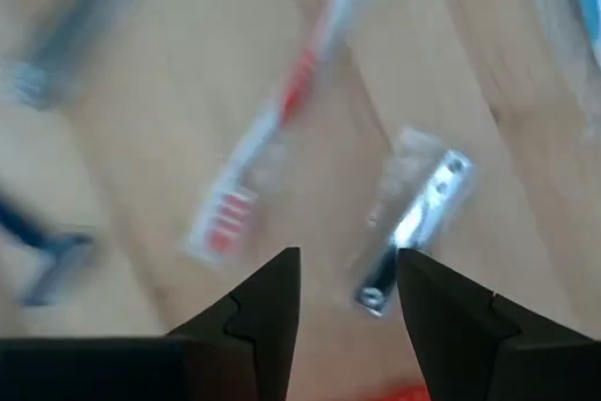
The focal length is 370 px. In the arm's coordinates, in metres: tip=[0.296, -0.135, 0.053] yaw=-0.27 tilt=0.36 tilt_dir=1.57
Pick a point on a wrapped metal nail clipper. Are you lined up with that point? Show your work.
Wrapped metal nail clipper: at (412, 227)
Where the gripper would land: (353, 245)
Gap right in the picture: about 0.027 m
Gap up in the picture: about 0.008 m
Picture right, in the arm's axes = (cos(yaw), sin(yaw)) = (cos(-0.27), sin(-0.27)) = (0.964, -0.267)
Picture up, in the arm's axes = (-sin(yaw), cos(yaw)) = (0.267, 0.964)
Move = gap right * picture right + gap up * picture up = 0.027 * (0.964, -0.267) + 0.008 * (0.267, 0.964) = (0.028, 0.001) m
New position = tip + move = (0.296, -0.135) + (0.028, 0.001) = (0.324, -0.134) m
Distance to move = sqrt(0.028^2 + 0.001^2) = 0.028 m
Lined up (within 0.02 m)? 0.028 >= 0.02, so no
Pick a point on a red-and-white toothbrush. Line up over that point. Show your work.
Red-and-white toothbrush: at (248, 150)
Where the gripper would land: (353, 245)
Gap right in the picture: about -0.046 m
Gap up in the picture: about 0.042 m
Picture right, in the arm's axes = (cos(yaw), sin(yaw)) = (cos(-0.27), sin(-0.27)) = (0.964, -0.267)
Picture up, in the arm's axes = (-sin(yaw), cos(yaw)) = (0.267, 0.964)
Move = gap right * picture right + gap up * picture up = -0.046 * (0.964, -0.267) + 0.042 * (0.267, 0.964) = (-0.033, 0.053) m
New position = tip + move = (0.296, -0.135) + (-0.033, 0.053) = (0.263, -0.082) m
Distance to move = sqrt((-0.033)^2 + 0.053^2) = 0.062 m
Lined up before the move (within 0.02 m)? 0.062 >= 0.02, so no
